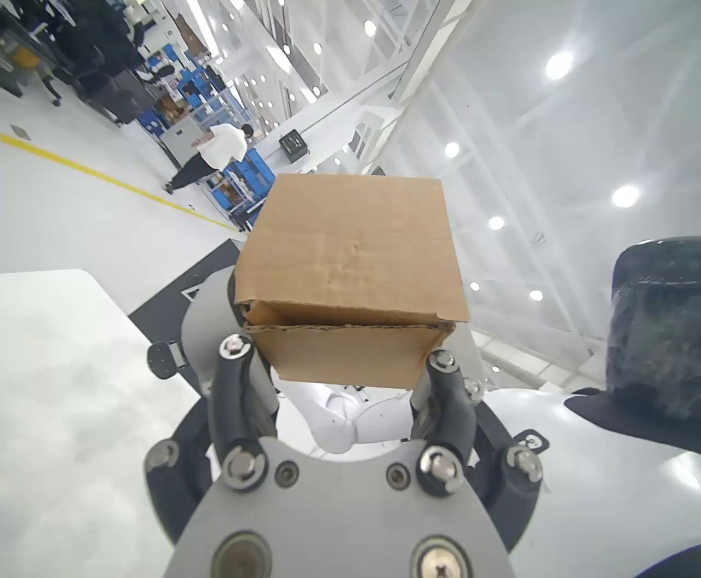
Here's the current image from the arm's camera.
Tell me if the point at column 504, row 67 is nearer to the camera than 220 centimetres. Yes or no?
Answer:
no
How far does the point at column 534, row 274 lie from the point of view of this shot?
Answer:
about 588 centimetres
Can you tell how far the point at column 496, row 446 is from the camera?
Answer:
about 8 centimetres
Where along the depth axis is the point at column 289, row 47, counting from the camera?
Answer:
about 652 centimetres
